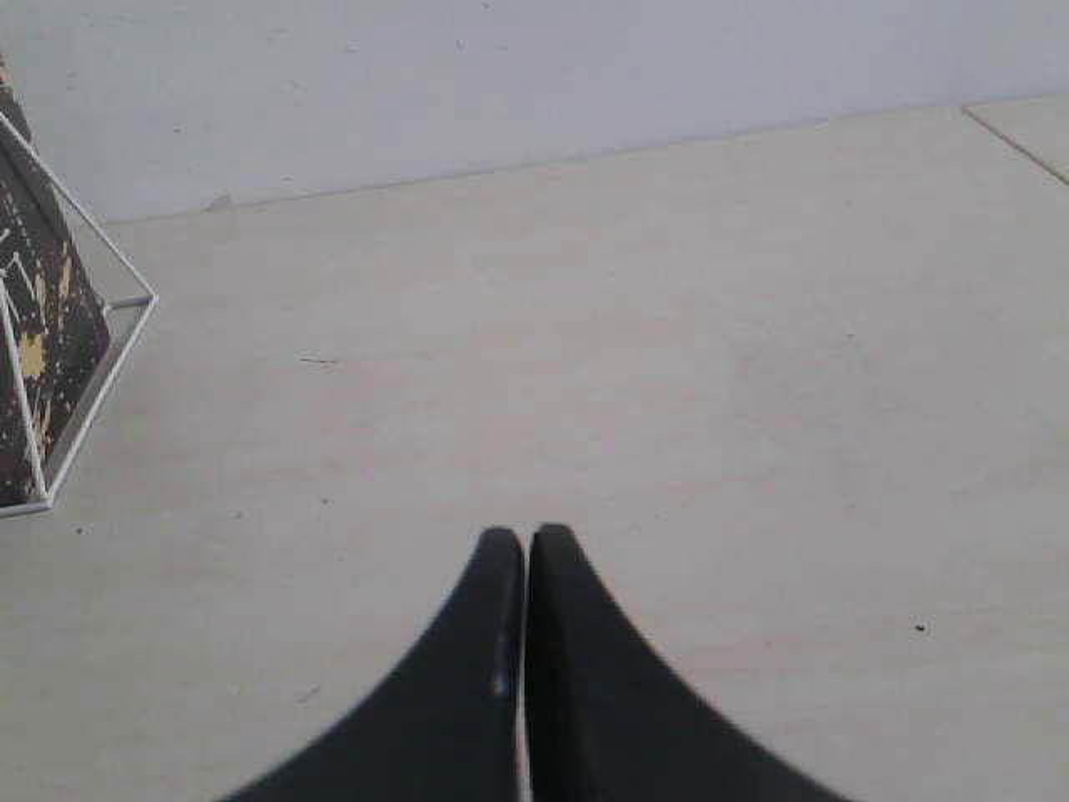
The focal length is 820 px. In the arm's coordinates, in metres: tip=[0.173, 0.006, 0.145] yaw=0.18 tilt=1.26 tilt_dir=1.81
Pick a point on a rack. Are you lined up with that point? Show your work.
Rack: pixel (75, 361)
Spot straight below the gripper: below the picture
Gap right in the picture ≈ -0.275 m
Gap up in the picture ≈ 0.289 m
Picture right, in the arm's axes = (cos(yaw), sin(yaw)) = (cos(0.18), sin(0.18)) = (0.984, 0.179)
Picture up, in the arm's axes = (-sin(yaw), cos(yaw)) = (-0.179, 0.984)
Move = gap right × picture right + gap up × picture up = -0.275 × (0.984, 0.179) + 0.289 × (-0.179, 0.984) = (-0.322, 0.235) m
Goal = tip + move = (0.173, 0.006) + (-0.322, 0.235) = (-0.149, 0.241) m
Length of the move = √((-0.322)² + 0.235²) = 0.399 m
Lined up (within 0.02 m)? 0.399 ≥ 0.02, so no
